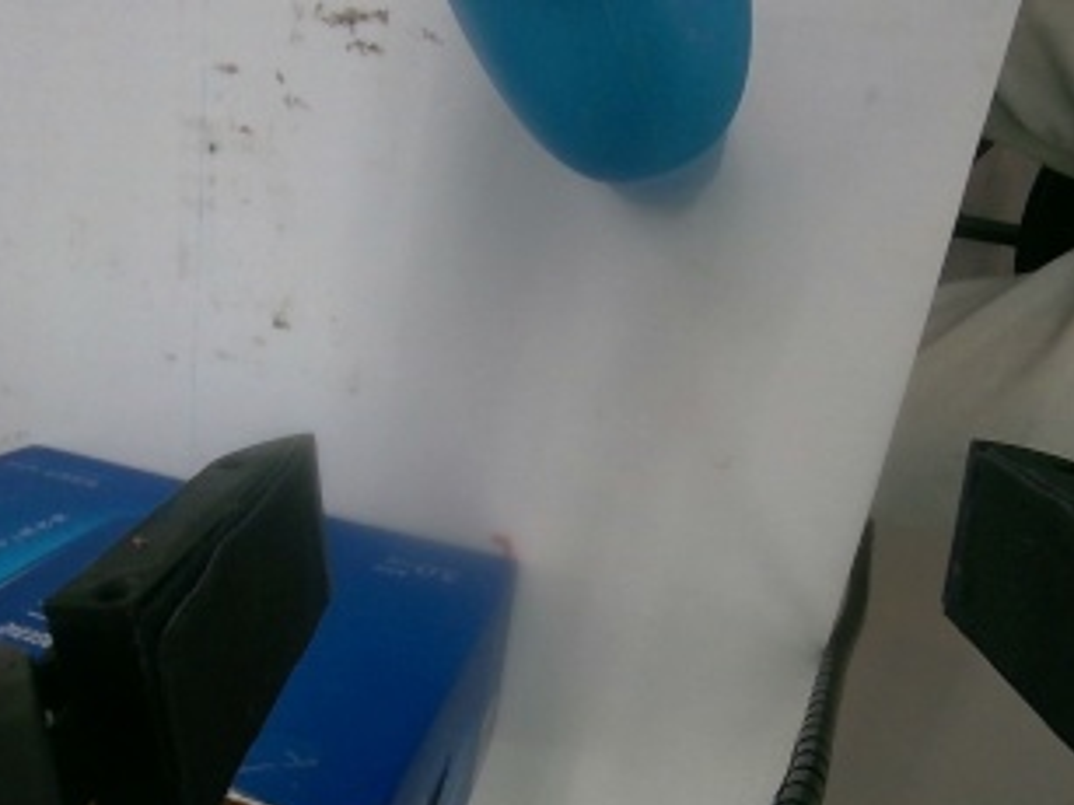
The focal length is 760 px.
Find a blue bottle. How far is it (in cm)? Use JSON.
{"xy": [617, 71], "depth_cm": 12.8}
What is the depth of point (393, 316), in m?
0.32
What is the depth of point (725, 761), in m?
0.34
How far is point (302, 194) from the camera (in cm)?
31.2
